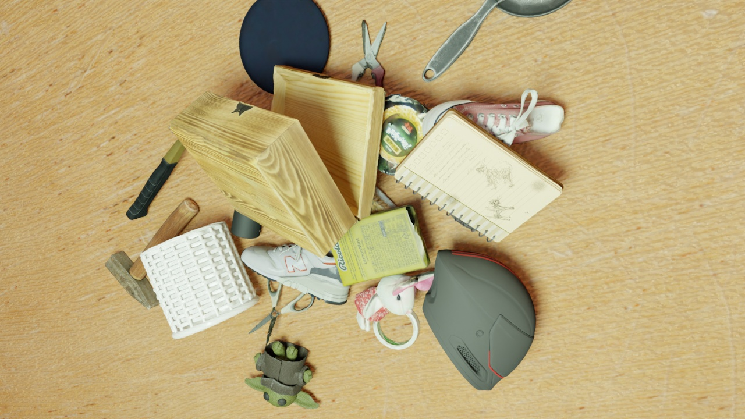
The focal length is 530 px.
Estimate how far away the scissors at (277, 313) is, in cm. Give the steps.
Opposite edges: (269, 279), (249, 333)
Real span across the view ≈ 12.3 cm
Apparent span = √((269 - 249)² + (333 - 279)²) = 58 px
Depth = focal length × real span / apparent span = 530 × 12.3 / 58 = 112.4 cm
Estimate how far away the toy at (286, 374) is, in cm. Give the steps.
Opposite edges: (245, 379), (311, 379)
Real span across the view ≈ 14.2 cm
Apparent span = 311 - 245 = 66 px
Depth = focal length × real span / apparent span = 530 × 14.2 / 66 = 114.0 cm
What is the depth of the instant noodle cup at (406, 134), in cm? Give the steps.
Opposite edges: (400, 95), (391, 175)
Real span across the view ≈ 14.4 cm
Apparent span = √((400 - 391)² + (175 - 95)²) = 81 px
Depth = focal length × real span / apparent span = 530 × 14.4 / 81 = 94.2 cm
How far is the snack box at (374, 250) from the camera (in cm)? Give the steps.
Opposite edges: (334, 259), (421, 236)
Real span across the view ≈ 16.5 cm
Apparent span = √((421 - 334)² + (259 - 236)²) = 90 px
Depth = focal length × real span / apparent span = 530 × 16.5 / 90 = 97.2 cm
